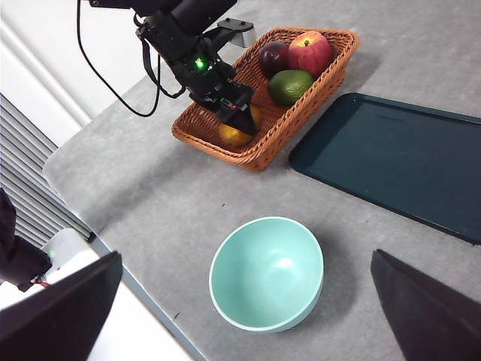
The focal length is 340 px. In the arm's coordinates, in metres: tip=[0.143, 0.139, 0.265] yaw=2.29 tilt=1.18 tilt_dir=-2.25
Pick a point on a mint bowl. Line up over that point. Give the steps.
Mint bowl: at (266, 274)
Going straight down, the gripper lands: below the image
Gap right in the image ~ -0.072 m
Gap up in the image ~ 0.128 m
Image right, in the arm's axes = (cos(yaw), sin(yaw)) = (cos(2.29), sin(2.29)) = (-0.659, 0.752)
Image up, in the arm's axes = (-sin(yaw), cos(yaw)) = (-0.752, -0.659)
Move = gap right * image right + gap up * image up = -0.072 * (-0.659, 0.752) + 0.128 * (-0.752, -0.659) = (-0.049, -0.138) m
Goal = tip + move = (0.143, 0.139) + (-0.049, -0.138) = (0.094, 0.001) m
Length of the move = sqrt((-0.049)**2 + (-0.138)**2) = 0.146 m
Lined up before the move (within 0.02 m)? 0.146 >= 0.02, so no
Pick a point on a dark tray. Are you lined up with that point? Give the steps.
Dark tray: at (398, 162)
Going straight down, the gripper lands: below the image
Gap right in the image ~ 0.106 m
Gap up in the image ~ 0.244 m
Image right, in the arm's axes = (cos(yaw), sin(yaw)) = (cos(2.29), sin(2.29)) = (-0.659, 0.752)
Image up, in the arm's axes = (-sin(yaw), cos(yaw)) = (-0.752, -0.659)
Move = gap right * image right + gap up * image up = 0.106 * (-0.659, 0.752) + 0.244 * (-0.752, -0.659) = (-0.253, -0.081) m
Goal = tip + move = (0.143, 0.139) + (-0.253, -0.081) = (-0.110, 0.058) m
Length of the move = sqrt((-0.253)**2 + (-0.081)**2) = 0.266 m
Lined up (within 0.02 m)? 0.266 >= 0.02, so no
